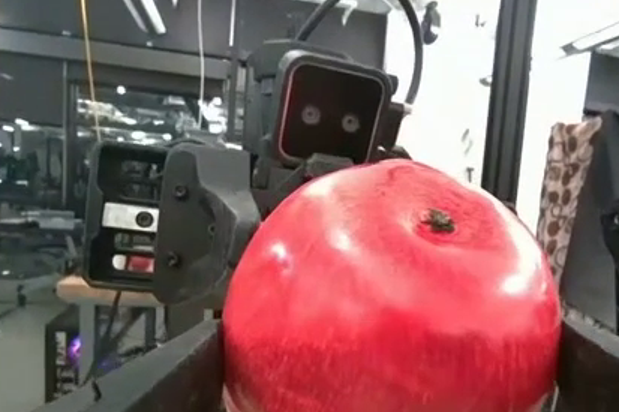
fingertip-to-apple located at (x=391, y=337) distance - 2.4 cm
